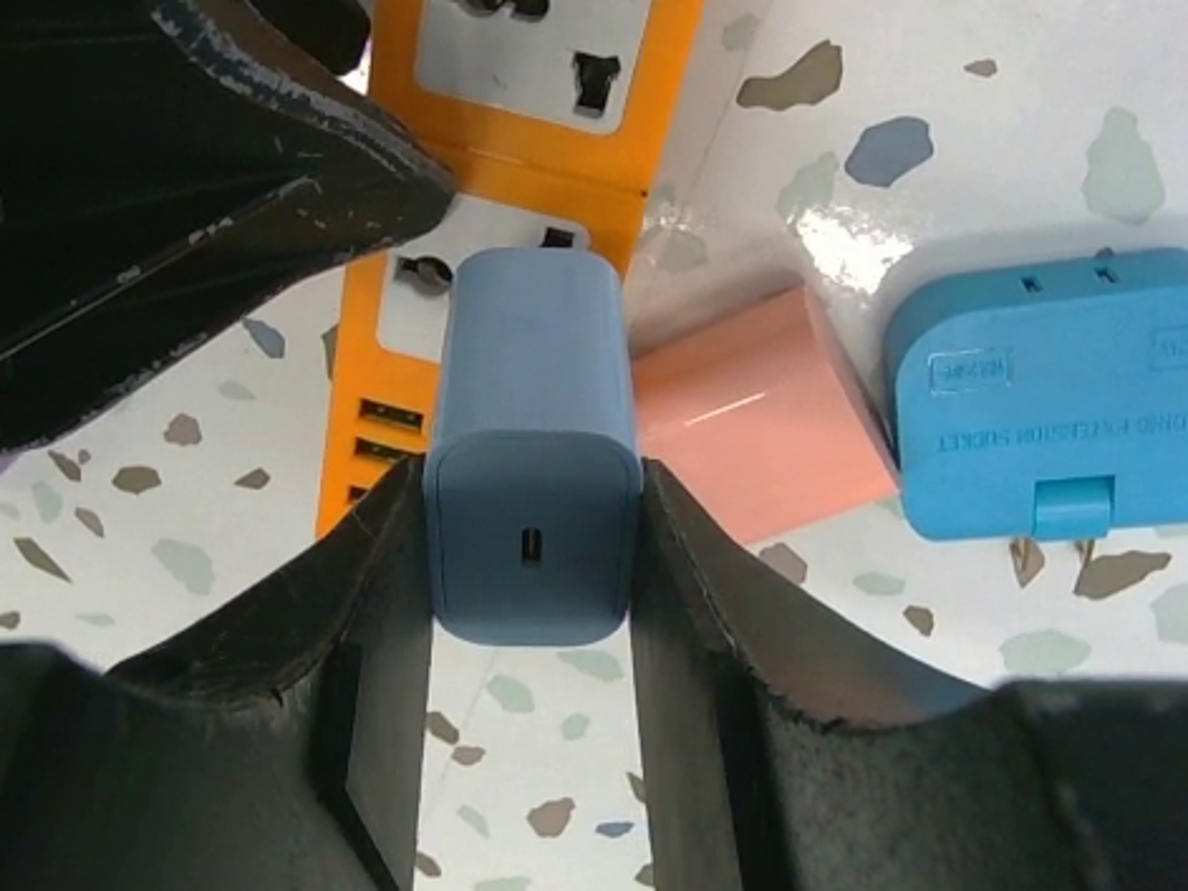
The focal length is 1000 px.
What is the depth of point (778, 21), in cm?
17.3
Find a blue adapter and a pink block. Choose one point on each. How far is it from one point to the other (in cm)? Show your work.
Blue adapter: pixel (1073, 397), depth ~ 18.3 cm
Pink block: pixel (755, 410), depth ~ 18.3 cm
Gap in the image plane ~ 5.9 cm
Depth gap = 18.3 - 18.3 = 0.0 cm
Distance = sqrt(gap in the image plane**2 + depth gap**2) = sqrt(5.9**2 + 0.0**2) = 5.9 cm
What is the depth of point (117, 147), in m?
0.106
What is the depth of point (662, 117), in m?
0.154
